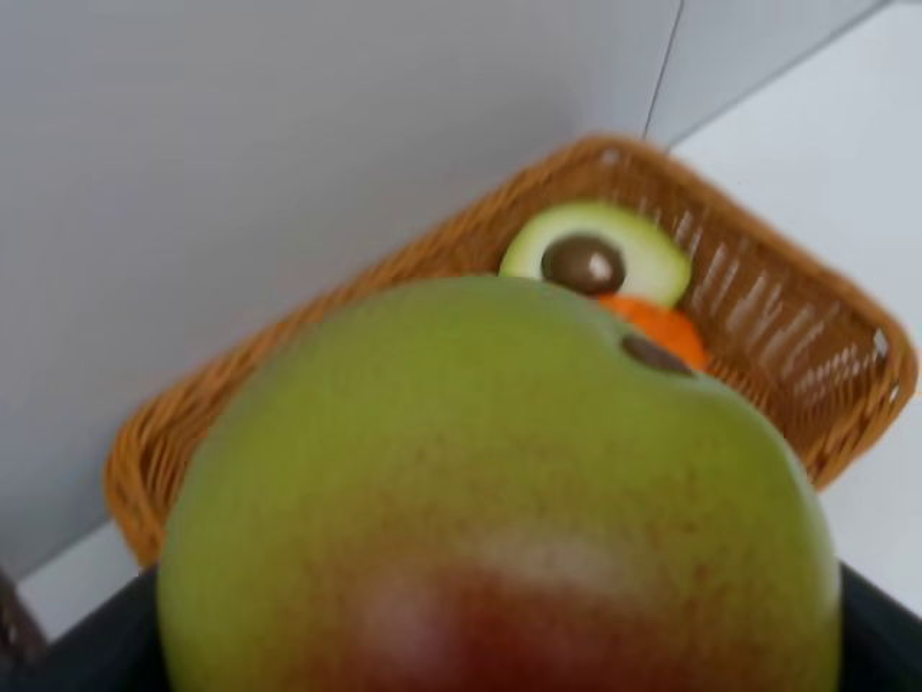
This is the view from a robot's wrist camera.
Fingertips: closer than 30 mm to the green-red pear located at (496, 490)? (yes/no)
No.
